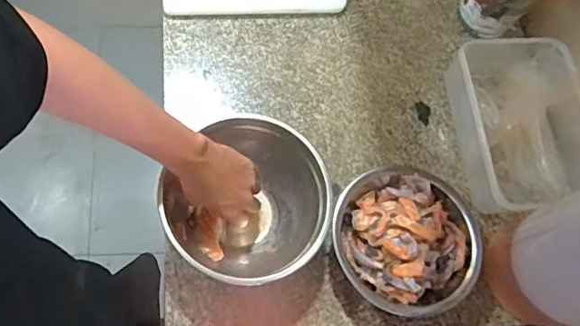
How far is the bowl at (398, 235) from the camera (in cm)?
67.3
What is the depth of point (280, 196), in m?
0.618
